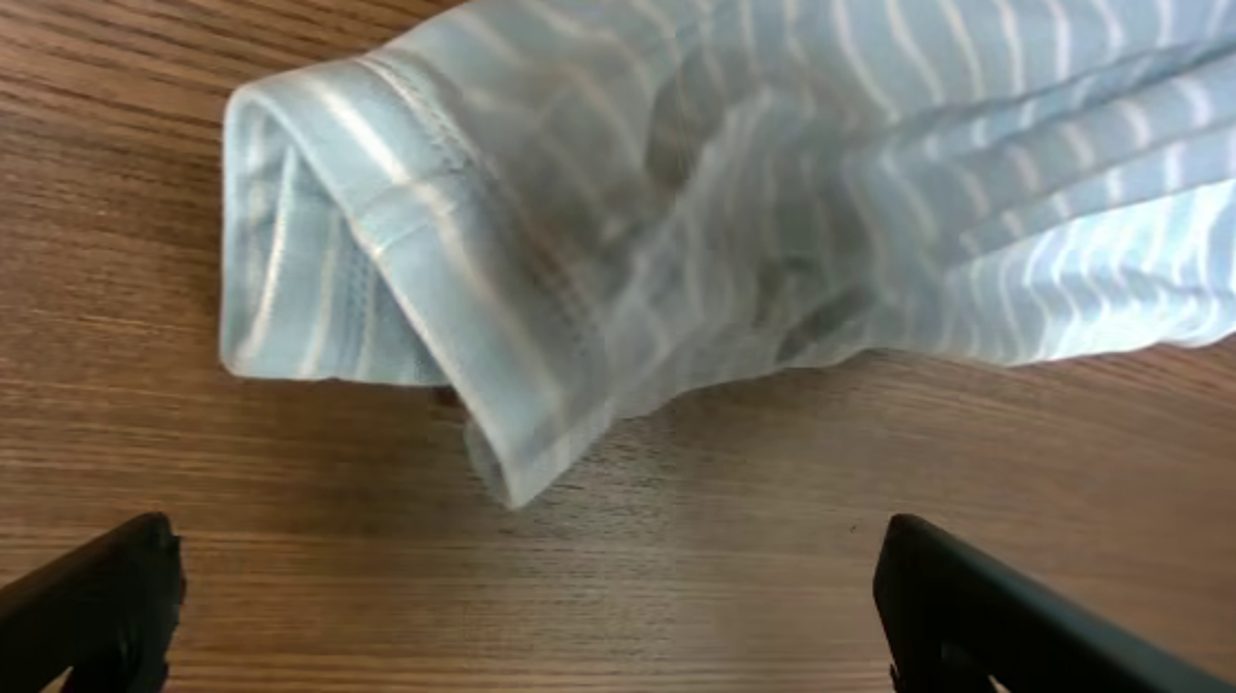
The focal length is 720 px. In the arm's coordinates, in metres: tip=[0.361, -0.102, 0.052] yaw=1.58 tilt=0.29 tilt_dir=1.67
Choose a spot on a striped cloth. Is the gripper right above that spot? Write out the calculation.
Striped cloth: at (827, 136)
Where the gripper would land: (462, 377)
Gap right in the picture ~ 0.078 m
Gap up in the picture ~ 0.039 m
Picture right, in the arm's axes = (cos(yaw), sin(yaw)) = (cos(1.58), sin(1.58)) = (-0.009, 1.000)
Picture up, in the arm's axes = (-sin(yaw), cos(yaw)) = (-1.000, -0.009)
Move = gap right * picture right + gap up * picture up = 0.078 * (-0.009, 1.000) + 0.039 * (-1.000, -0.009) = (-0.040, 0.078) m
New position = tip + move = (0.361, -0.102) + (-0.040, 0.078) = (0.321, -0.024) m
Distance to move = sqrt((-0.040)**2 + 0.078**2) = 0.088 m
Lined up (within 0.02 m)? 0.088 >= 0.02, so no
